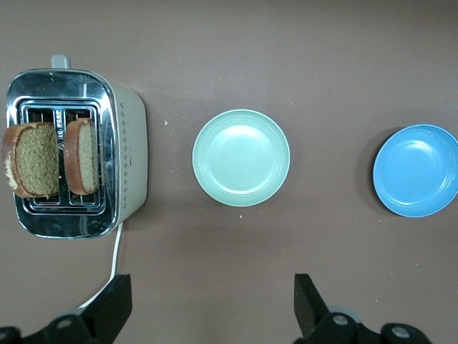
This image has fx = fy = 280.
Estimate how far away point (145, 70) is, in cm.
55.6
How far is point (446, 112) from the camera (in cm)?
58.1
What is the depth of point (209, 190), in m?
0.575
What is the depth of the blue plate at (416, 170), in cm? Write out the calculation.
True size ≈ 19.7 cm
Opposite edges: (415, 125), (415, 217)
Apparent size = 217 - 125 = 92 px
Distance = focal length × true size / apparent size = 280 × 19.7 / 92 = 60.0 cm
